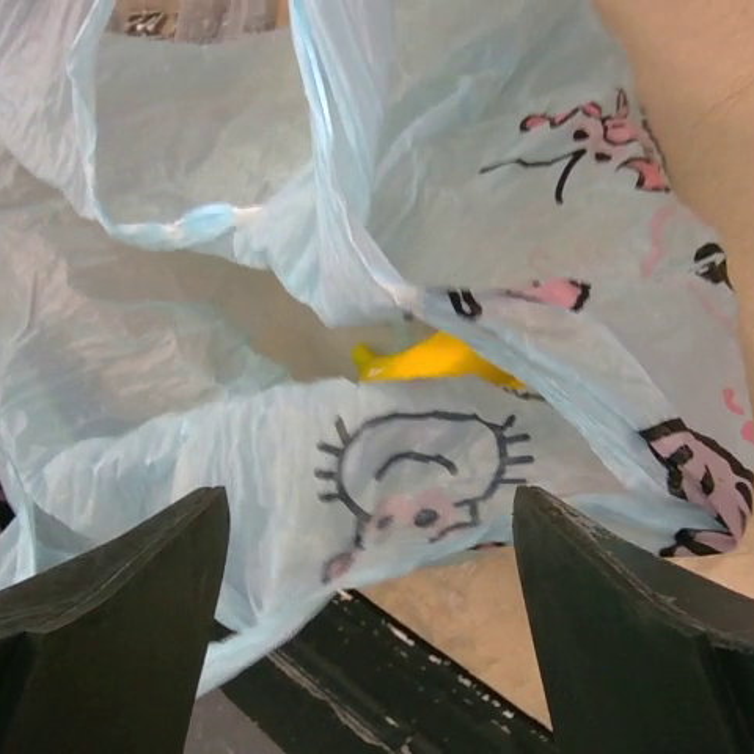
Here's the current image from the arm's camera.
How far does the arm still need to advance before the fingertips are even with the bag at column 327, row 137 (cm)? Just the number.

7.1

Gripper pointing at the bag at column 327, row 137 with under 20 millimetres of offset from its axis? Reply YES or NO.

NO

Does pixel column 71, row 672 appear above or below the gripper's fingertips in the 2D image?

below

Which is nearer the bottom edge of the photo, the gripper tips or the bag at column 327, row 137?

the gripper tips

